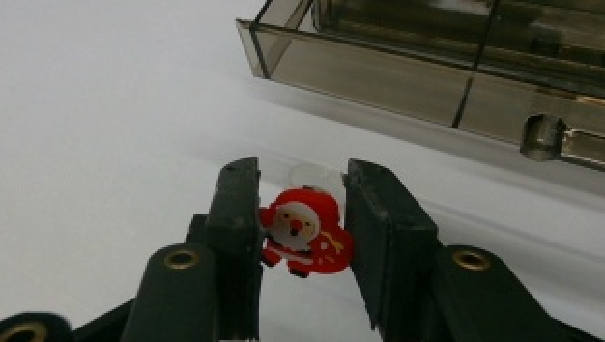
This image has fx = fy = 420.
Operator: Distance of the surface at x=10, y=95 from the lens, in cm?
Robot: 22.5 cm
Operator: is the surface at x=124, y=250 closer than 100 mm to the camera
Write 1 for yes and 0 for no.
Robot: 0
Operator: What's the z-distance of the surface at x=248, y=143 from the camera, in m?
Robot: 0.191 m
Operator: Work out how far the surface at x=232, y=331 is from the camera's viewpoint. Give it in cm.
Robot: 7.5 cm
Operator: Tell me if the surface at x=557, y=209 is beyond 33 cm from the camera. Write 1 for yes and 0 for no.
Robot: 0
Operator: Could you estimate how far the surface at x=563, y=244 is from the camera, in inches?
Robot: 6.1 in
